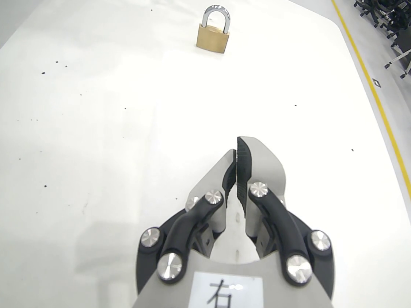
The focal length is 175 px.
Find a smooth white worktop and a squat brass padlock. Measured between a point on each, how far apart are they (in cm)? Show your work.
Smooth white worktop: pixel (101, 110), depth ≈ 18.5 cm
Squat brass padlock: pixel (213, 34), depth ≈ 25.1 cm
Gap in the image plane ≈ 17.2 cm
Depth gap = 25.1 - 18.5 = 6.6 cm
Distance = √(gap in the image plane² + depth gap²) = √(17.2² + 6.6²) = 18.4 cm
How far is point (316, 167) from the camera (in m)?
0.238
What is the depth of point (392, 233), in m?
0.236
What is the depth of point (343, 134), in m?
0.285
